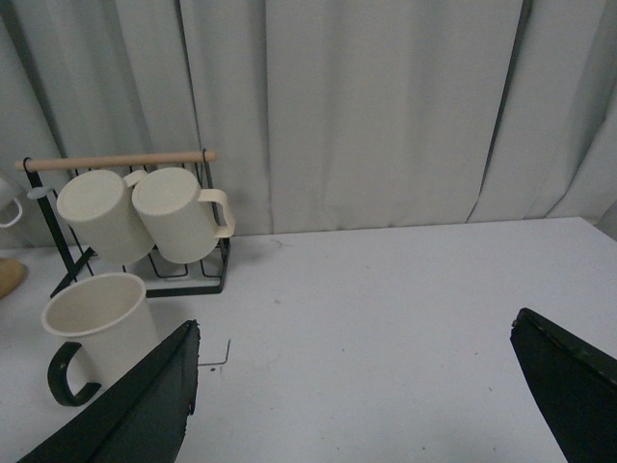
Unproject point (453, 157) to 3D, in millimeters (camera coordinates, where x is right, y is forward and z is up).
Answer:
(219, 581, 119)

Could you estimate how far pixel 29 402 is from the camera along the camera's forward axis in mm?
384

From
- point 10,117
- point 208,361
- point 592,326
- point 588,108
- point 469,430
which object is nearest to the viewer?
point 469,430

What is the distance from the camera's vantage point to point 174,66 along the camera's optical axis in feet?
1.551

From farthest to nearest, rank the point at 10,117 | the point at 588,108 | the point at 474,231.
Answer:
the point at 474,231
the point at 588,108
the point at 10,117

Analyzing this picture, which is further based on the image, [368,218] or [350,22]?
[368,218]

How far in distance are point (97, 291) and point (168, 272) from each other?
0.137 metres

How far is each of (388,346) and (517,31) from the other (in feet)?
1.403

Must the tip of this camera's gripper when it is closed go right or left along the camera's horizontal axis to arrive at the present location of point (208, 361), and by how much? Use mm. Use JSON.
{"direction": "left", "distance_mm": 120}

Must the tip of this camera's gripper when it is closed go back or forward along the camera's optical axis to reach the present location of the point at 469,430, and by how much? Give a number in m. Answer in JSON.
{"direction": "forward", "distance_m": 0.248}

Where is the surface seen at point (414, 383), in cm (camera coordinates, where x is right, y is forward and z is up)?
(10.8, 39.4, -15.2)

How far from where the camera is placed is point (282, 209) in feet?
2.057

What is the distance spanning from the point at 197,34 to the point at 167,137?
0.467 feet

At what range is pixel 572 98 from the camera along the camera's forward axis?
52.6 centimetres

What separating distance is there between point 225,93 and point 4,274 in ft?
1.368

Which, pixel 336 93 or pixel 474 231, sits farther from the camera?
pixel 474 231

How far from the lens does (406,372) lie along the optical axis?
40.6 cm

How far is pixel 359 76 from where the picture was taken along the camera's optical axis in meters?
0.503

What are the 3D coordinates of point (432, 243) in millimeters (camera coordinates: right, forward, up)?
(202, 628, -12)

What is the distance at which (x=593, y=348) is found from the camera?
80mm

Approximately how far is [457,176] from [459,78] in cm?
15.2

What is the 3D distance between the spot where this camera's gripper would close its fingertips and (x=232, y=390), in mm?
333

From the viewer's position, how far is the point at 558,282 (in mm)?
535

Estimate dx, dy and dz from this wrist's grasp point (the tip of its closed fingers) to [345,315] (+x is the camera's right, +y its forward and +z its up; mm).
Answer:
(39, 386, -78)

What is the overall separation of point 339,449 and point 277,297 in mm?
222

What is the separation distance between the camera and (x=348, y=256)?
603mm

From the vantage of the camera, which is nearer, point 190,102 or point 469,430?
point 469,430
